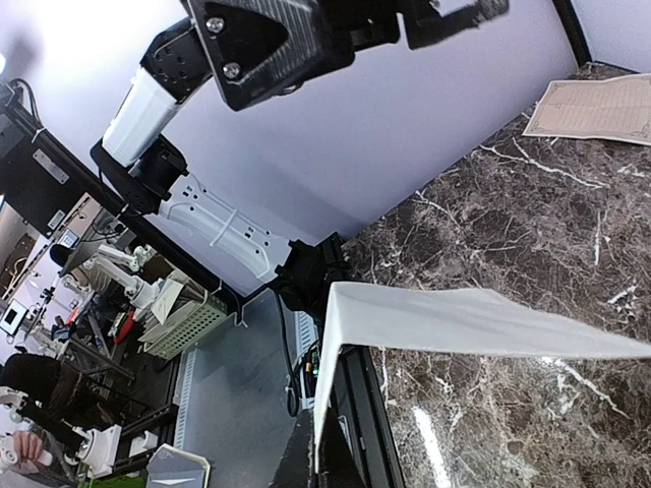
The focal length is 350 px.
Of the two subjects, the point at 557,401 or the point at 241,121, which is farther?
the point at 241,121

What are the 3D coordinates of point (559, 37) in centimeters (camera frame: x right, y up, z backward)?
(53.1, 45.1, -53.6)

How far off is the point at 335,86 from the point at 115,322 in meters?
2.898

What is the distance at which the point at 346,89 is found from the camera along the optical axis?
0.587 meters

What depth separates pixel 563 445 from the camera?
0.780ft

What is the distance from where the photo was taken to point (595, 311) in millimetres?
296

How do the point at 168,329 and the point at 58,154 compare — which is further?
the point at 168,329

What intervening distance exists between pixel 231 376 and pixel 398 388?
384 millimetres

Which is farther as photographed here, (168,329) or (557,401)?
(168,329)

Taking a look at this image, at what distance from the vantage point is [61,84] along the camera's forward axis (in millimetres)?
502

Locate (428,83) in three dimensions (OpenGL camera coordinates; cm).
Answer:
(21.3, 30.4, -58.9)

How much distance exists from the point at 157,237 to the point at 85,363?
9.896ft

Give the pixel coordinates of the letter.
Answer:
[459,320]

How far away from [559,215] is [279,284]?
415mm

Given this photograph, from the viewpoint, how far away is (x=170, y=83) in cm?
25.9

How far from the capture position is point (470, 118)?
0.630 metres

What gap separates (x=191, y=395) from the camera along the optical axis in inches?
28.10

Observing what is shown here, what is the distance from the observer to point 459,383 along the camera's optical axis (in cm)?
36.4

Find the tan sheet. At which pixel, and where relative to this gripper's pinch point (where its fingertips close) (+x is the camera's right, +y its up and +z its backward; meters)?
[601,107], offset (0.500, 0.293, -0.342)
